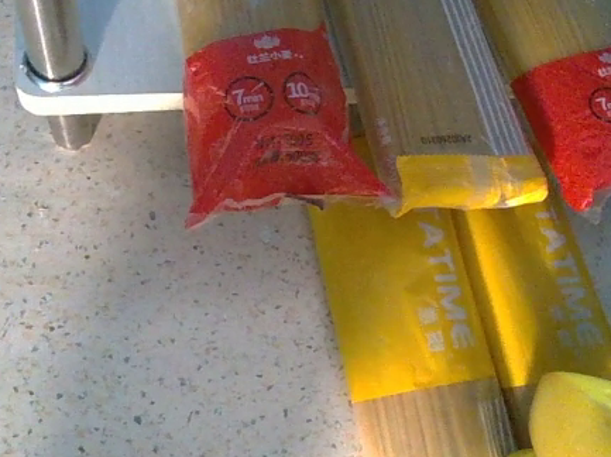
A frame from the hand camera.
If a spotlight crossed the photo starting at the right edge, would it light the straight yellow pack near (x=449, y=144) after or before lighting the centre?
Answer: Before.
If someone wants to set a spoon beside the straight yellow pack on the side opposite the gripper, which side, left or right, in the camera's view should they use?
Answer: Right.
